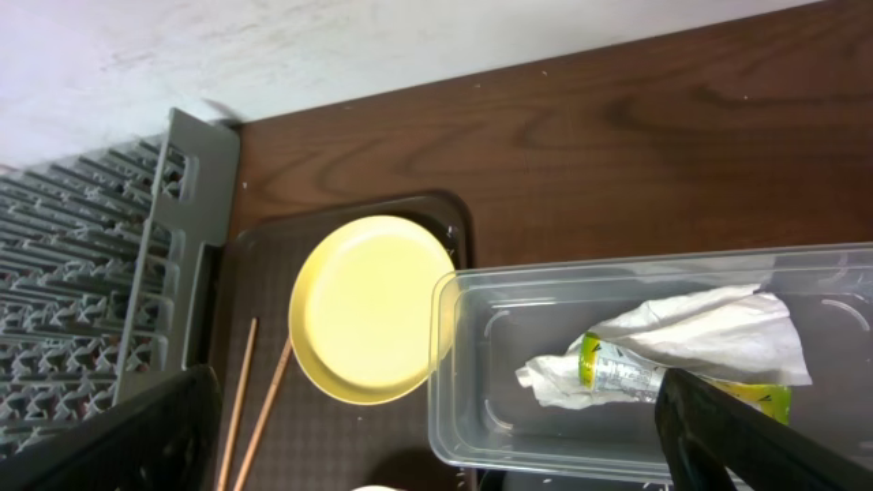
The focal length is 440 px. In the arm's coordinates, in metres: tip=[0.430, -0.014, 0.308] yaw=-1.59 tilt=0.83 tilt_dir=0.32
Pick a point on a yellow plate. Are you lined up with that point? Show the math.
Yellow plate: pixel (374, 270)
Spot straight below the gripper: (560, 402)
Gap right in the image ≈ -0.178 m
Gap up in the image ≈ 0.129 m
Image right, in the arm's axes = (cos(yaw), sin(yaw)) = (cos(-1.59), sin(-1.59)) = (-0.019, -1.000)
Image up, in the arm's axes = (-sin(yaw), cos(yaw)) = (1.000, -0.019)
Move = gap right * image right + gap up * image up = -0.178 * (-0.019, -1.000) + 0.129 * (1.000, -0.019) = (0.132, 0.176) m
New position = tip + move = (0.430, -0.014) + (0.132, 0.176) = (0.562, 0.162) m
Distance to move = sqrt(0.132^2 + 0.176^2) = 0.220 m
Lined up (within 0.02 m)? 0.220 >= 0.02, so no
